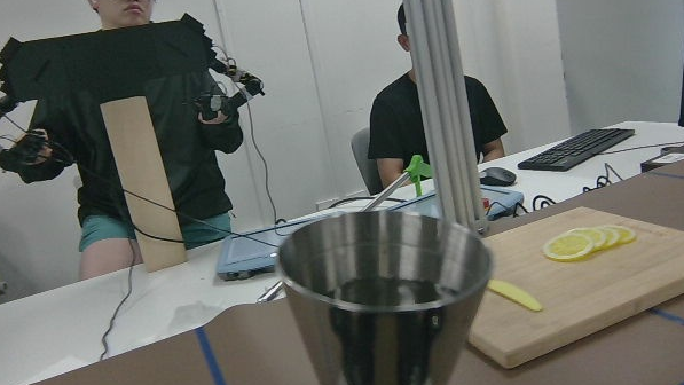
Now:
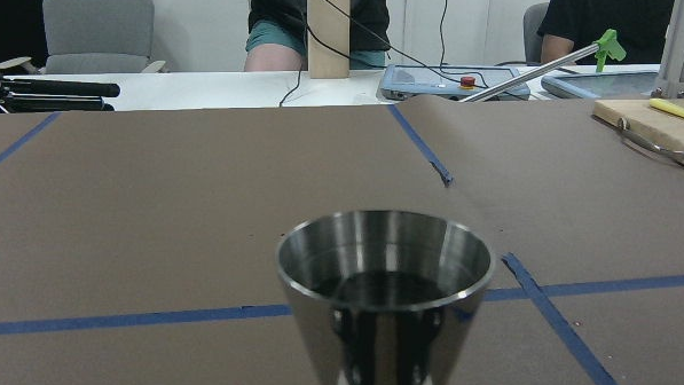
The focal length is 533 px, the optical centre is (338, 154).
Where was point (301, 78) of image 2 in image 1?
[136, 276]
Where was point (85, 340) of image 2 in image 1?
out of view
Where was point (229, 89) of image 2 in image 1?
[55, 316]
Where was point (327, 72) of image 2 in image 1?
[163, 262]
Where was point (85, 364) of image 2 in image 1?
out of view
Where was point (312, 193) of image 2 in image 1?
out of view
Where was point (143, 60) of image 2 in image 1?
out of view
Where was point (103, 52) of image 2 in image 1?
out of view
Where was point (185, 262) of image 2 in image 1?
out of view
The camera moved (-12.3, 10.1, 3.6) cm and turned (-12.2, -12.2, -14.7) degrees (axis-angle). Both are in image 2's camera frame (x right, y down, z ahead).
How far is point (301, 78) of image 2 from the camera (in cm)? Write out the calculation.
In image 1: (136, 276)
Lens distortion: small
Corrected for the turn = (136, 276) rotated by (12.2, 12.2, 14.7) degrees = (251, 121)
Disparity in x = 251 - 301 = -50 px
Pixels from centre = 251 - 338 = -87 px
Depth = (focal length · move right - pixels from centre · move ahead) / disparity = (533 · (-12.3) - (-87) · 3.6) / (-50) = (-6555.9 - (-313.2)) / (-50) = -6242.7 / (-50) = 124.9 cm
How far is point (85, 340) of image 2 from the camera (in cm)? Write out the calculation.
In image 1: out of view, so can't triangulate
Depth by eye ≈ 27.1 cm
